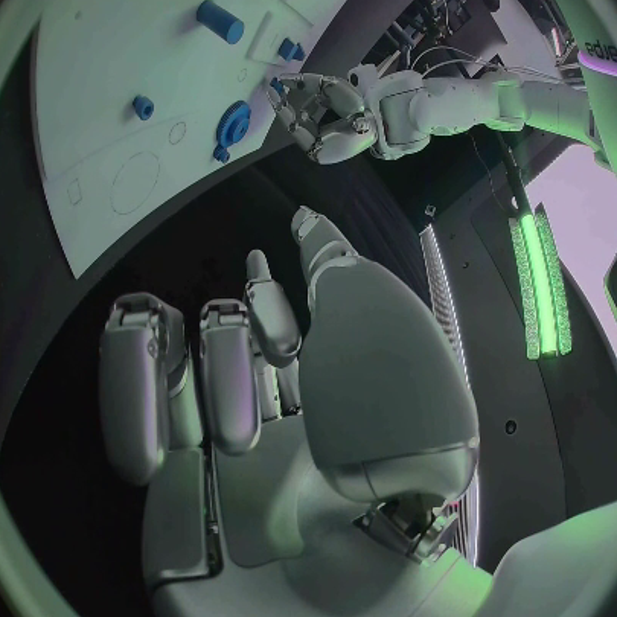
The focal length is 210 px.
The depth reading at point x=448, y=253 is 2.36 m.
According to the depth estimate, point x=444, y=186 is 2.49 m from the camera.
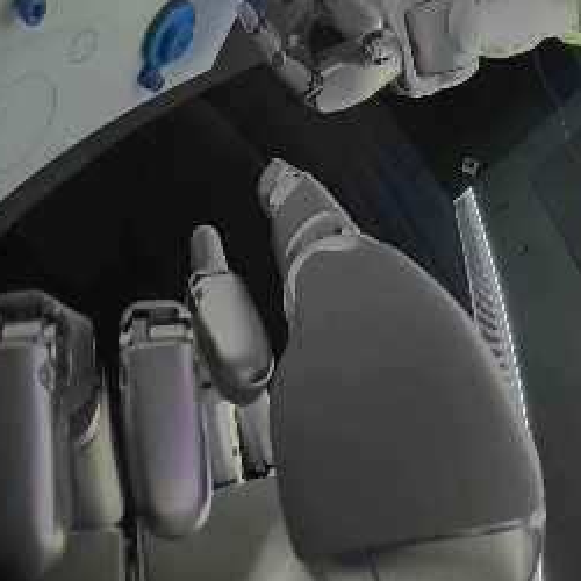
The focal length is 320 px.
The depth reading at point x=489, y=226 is 2.58 m.
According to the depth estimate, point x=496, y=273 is 2.27 m from the camera.
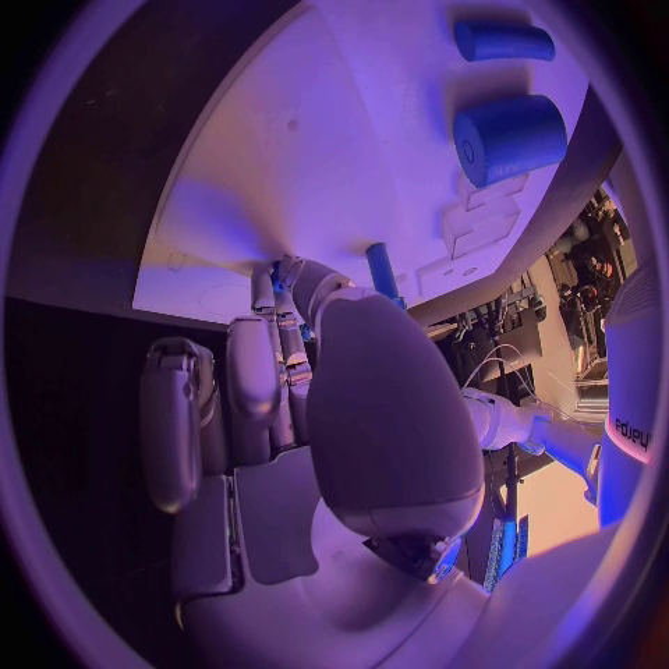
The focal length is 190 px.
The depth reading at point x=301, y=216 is 0.11 m.
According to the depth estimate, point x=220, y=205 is 0.08 m from the camera.
